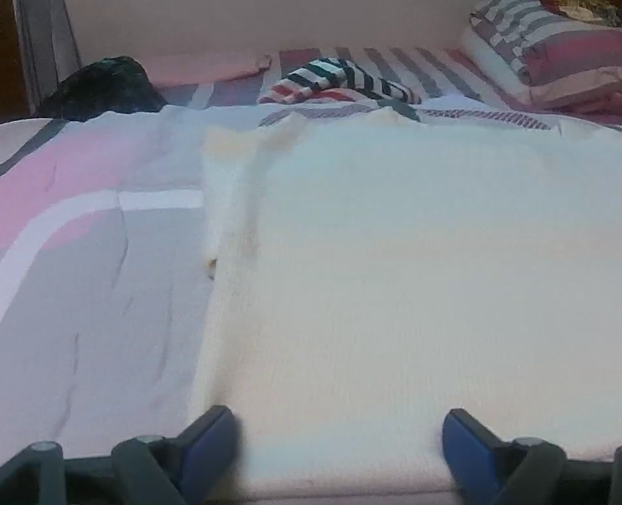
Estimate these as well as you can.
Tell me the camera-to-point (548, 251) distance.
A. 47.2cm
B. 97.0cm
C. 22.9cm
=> C
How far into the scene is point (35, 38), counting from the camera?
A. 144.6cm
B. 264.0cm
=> A
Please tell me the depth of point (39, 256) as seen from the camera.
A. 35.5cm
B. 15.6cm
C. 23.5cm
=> C
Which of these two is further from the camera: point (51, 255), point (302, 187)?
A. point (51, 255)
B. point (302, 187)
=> B
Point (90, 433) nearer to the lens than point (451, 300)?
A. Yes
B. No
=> A
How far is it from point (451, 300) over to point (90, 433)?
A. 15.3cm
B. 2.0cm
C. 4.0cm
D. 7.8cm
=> A
